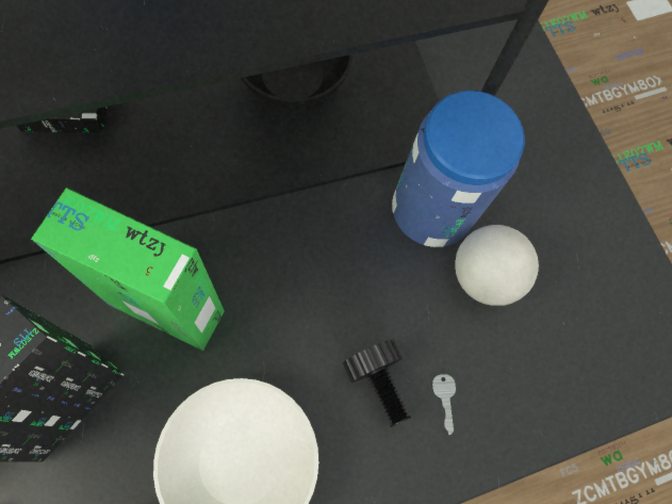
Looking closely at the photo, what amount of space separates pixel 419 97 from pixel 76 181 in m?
0.346

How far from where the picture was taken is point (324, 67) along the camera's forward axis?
635mm

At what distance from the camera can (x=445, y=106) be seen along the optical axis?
46.9 cm

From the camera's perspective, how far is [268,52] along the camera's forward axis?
0.402 meters

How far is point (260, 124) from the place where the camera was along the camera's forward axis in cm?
61.7

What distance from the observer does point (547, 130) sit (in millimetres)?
646

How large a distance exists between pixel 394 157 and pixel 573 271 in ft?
0.667

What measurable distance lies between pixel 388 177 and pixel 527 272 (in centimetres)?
16.8

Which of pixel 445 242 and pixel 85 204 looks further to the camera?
pixel 445 242

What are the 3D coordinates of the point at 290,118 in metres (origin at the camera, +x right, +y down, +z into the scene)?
(-0.045, -0.133, 0.621)

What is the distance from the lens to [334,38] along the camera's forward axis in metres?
0.408

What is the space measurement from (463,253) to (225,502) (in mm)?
286

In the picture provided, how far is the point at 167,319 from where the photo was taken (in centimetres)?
45.2

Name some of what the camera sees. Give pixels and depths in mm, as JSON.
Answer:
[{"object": "ball", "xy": [496, 264], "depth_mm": 523}, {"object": "bolt", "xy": [377, 371], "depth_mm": 525}, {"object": "box", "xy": [132, 266], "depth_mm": 388}, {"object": "bowl", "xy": [235, 466], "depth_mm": 522}]

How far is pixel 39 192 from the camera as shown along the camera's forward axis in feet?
1.903

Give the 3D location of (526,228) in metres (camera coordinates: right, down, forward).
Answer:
(0.186, -0.023, 0.610)

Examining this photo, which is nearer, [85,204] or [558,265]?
[85,204]
